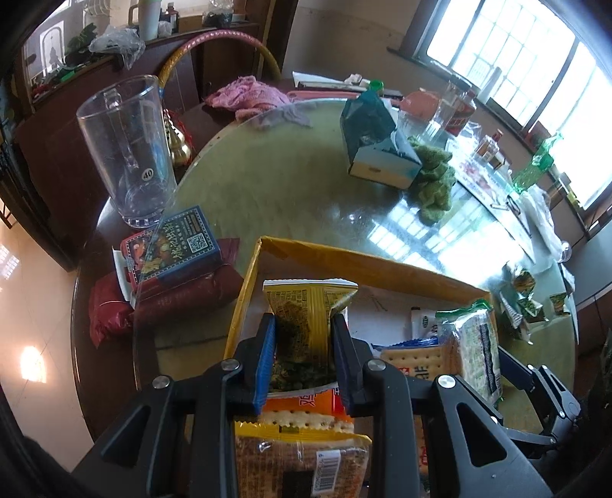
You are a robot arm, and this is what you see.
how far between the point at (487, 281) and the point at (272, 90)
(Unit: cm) About 48.0 centimetres apart.
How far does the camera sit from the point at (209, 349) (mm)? Close to 177 millimetres.
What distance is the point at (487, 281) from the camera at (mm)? The depth is 260 millimetres.
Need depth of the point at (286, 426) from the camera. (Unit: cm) Maybe 9.5 centimetres.
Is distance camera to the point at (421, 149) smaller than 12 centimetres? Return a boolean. false
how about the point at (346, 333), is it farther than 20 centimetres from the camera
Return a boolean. false
